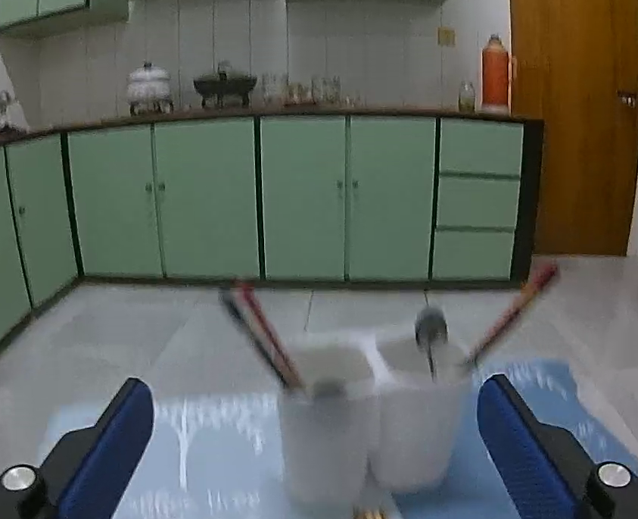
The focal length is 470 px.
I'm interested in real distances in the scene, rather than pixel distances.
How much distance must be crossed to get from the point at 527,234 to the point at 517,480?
2.01 meters

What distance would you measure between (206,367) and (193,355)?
0.310 ft

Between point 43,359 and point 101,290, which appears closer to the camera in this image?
point 43,359

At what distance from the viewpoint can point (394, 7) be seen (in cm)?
210.4

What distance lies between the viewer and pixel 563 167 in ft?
7.62

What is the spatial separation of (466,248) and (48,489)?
2.00m

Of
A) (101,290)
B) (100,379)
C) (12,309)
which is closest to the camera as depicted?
(100,379)

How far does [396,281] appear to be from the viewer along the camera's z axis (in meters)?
2.02

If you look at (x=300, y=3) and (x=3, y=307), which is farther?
(x=300, y=3)

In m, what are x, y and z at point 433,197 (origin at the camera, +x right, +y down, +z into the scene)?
(0.474, -0.256, 1.875)

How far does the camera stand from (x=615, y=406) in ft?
3.84

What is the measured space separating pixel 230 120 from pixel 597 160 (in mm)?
2024

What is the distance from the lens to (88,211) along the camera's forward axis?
200.1 centimetres

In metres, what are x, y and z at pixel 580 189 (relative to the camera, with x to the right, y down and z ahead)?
(1.506, -0.401, 2.354)

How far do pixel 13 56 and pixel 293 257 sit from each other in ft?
6.45

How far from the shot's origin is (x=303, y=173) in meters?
1.88

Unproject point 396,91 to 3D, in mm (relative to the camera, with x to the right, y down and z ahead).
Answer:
(401, -861, 2253)

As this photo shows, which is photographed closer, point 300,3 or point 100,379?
point 100,379

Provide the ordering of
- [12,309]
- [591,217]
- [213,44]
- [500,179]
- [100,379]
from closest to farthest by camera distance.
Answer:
[100,379] → [12,309] → [500,179] → [213,44] → [591,217]

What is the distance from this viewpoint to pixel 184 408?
461 millimetres

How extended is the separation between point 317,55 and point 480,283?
1.38 m

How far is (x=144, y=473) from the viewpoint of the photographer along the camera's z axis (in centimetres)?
36.8

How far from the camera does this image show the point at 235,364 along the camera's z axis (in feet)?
4.90
